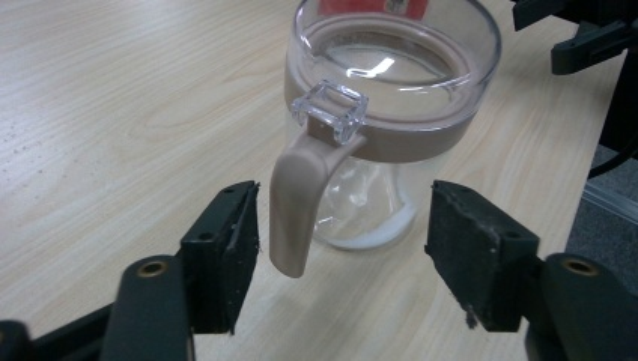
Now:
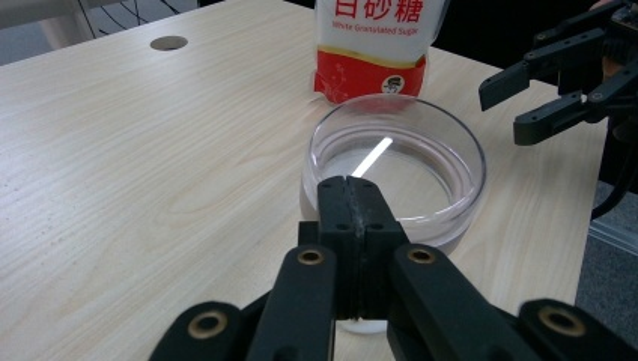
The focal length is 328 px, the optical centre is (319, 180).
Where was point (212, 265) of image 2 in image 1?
[192, 179]
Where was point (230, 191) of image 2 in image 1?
[214, 108]
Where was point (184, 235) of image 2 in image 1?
[162, 149]
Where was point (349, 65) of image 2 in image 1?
out of view
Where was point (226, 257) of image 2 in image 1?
[207, 172]
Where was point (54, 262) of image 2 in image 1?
[18, 169]
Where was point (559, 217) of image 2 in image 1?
[562, 149]
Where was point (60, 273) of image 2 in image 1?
[25, 180]
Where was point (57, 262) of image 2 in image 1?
[22, 169]
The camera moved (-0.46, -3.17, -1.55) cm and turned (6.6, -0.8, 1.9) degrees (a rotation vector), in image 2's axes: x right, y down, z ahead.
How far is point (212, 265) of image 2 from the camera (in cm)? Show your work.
In image 1: (192, 179)
Lens distortion: small
Without the rotation = (192, 179) rotated by (-6.6, 0.8, -1.9) degrees = (197, 221)
Parallax in y = 221 − 265 = -44 px
Pixels from centre = 221 − 180 = 41 px
Depth = (focal length × move down − pixels from centre × move ahead) / parallax = (328 × (-3.17) − 41 × (-1.55)) / (-44) = (-1039.76 − (-63.55)) / (-44) = -976.21 / (-44) = 22.2 cm
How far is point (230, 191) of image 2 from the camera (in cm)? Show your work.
In image 1: (214, 108)
Lens distortion: small
Without the rotation = (214, 108) rotated by (-6.6, 0.8, -1.9) degrees = (219, 150)
Parallax in y = 150 − 191 = -41 px
Pixels from centre = 150 − 180 = -30 px
Depth = (focal length × move down − pixels from centre × move ahead) / parallax = (328 × (-3.17) − (-30) × (-1.55)) / (-41) = (-1039.76 − 46.5) / (-41) = -1086.26 / (-41) = 26.5 cm
